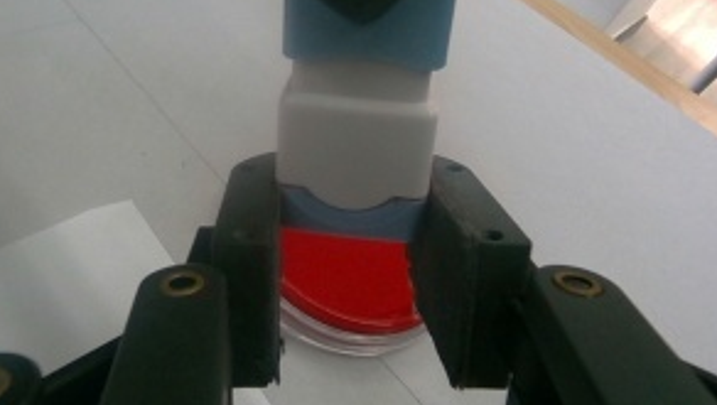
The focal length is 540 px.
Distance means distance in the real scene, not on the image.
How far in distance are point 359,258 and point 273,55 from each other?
124 mm

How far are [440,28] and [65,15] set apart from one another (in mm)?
213

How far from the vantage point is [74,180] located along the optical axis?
172 millimetres

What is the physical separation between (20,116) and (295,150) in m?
0.151

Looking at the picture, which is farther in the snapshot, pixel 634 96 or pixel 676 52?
pixel 676 52

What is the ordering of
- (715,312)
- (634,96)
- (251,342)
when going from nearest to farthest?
(251,342) → (715,312) → (634,96)

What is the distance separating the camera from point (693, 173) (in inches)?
12.53

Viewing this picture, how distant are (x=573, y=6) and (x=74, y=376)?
5.710 ft

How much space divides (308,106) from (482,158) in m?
0.195

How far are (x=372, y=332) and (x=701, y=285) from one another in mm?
174

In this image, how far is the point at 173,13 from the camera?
0.248 meters

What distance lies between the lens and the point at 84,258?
0.514 feet

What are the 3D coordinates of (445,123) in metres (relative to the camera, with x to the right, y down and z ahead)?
(0.042, -0.039, 0.267)

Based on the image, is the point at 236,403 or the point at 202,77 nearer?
the point at 236,403

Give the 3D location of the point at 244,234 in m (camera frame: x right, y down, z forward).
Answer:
(-0.016, 0.004, 0.074)

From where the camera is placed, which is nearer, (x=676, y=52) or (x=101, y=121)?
(x=101, y=121)

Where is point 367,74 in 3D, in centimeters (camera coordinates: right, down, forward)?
(0.1, -1.8, 7.4)

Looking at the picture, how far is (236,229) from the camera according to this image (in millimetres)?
75

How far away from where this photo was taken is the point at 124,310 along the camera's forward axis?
152mm

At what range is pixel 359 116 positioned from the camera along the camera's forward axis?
77mm

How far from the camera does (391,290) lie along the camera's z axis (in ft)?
0.575

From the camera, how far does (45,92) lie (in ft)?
0.625

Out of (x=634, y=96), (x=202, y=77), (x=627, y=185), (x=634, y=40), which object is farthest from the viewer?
(x=634, y=40)
